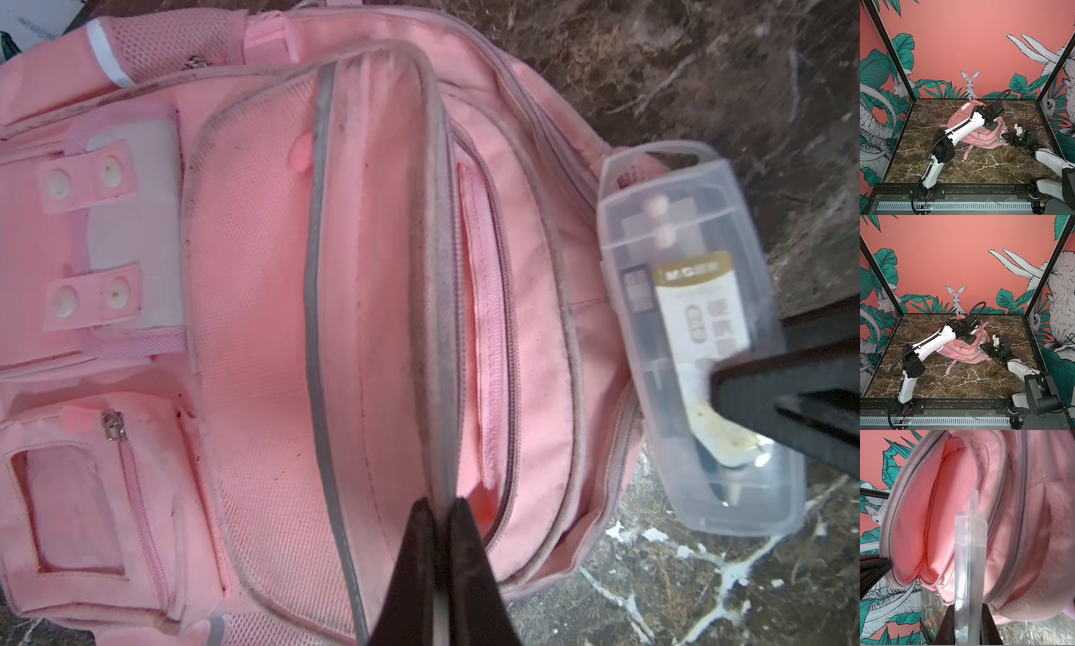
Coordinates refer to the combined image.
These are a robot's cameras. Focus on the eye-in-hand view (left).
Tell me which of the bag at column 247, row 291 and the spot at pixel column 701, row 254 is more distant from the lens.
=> the bag at column 247, row 291
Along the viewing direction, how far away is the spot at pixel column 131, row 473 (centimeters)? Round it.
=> about 19 centimeters
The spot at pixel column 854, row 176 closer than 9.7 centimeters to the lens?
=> no
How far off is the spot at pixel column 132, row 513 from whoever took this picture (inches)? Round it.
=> about 8 inches
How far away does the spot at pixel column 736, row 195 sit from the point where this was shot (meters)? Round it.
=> about 0.12 meters
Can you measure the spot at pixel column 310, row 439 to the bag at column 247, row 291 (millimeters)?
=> about 73 millimeters
